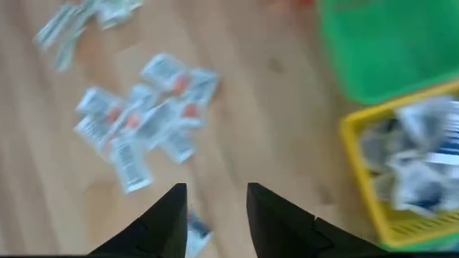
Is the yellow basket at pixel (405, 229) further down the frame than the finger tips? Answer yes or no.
yes
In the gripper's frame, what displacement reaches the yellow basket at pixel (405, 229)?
19.2 cm right; 10.8 cm down; 12.7 cm forward
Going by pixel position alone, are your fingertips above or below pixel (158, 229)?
above
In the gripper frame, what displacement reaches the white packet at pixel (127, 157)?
9.1 cm left; 6.1 cm down; 20.1 cm forward
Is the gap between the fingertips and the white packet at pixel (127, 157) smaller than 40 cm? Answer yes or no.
yes
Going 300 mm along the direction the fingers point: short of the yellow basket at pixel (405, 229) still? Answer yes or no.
no
